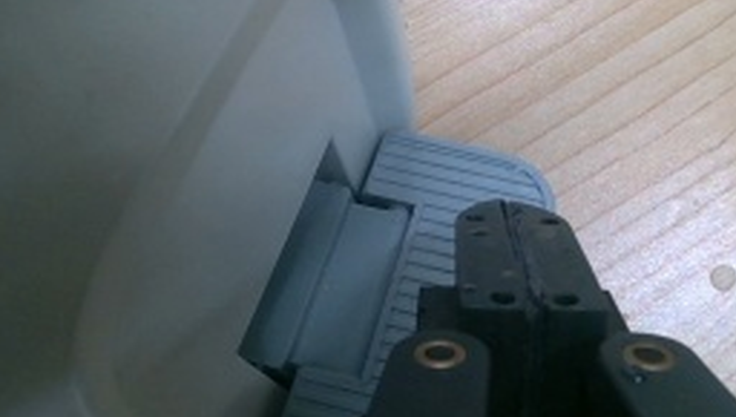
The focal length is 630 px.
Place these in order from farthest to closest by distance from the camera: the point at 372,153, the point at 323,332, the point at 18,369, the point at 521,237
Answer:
the point at 372,153 > the point at 323,332 > the point at 521,237 > the point at 18,369

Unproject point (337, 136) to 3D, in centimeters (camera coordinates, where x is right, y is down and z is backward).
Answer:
(-0.5, -1.3, -11.6)

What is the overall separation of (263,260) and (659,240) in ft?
0.27

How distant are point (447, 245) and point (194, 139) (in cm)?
5.0

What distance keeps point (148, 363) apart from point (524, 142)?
3.83 inches

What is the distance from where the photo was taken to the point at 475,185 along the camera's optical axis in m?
0.12

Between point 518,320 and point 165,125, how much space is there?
46 millimetres

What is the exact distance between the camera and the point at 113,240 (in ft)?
0.23

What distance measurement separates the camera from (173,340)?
85mm

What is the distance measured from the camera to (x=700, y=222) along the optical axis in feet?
0.41

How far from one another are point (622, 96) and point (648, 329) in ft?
0.19

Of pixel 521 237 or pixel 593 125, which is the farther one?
pixel 593 125

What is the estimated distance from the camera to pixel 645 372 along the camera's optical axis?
0.06m

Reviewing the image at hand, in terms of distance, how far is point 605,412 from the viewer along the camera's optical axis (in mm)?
64

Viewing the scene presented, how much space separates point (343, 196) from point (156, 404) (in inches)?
2.19

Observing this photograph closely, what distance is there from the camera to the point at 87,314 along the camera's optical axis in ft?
0.23

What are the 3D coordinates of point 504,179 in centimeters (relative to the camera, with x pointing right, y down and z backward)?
(2.6, -0.6, -11.8)

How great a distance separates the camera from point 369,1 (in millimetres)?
108

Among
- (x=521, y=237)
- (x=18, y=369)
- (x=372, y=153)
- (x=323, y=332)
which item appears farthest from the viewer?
(x=372, y=153)

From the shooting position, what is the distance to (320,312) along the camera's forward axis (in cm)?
11.7

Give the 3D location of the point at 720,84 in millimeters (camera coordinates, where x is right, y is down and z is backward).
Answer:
(84, -30, -141)

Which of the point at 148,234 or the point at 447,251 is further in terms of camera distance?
the point at 447,251
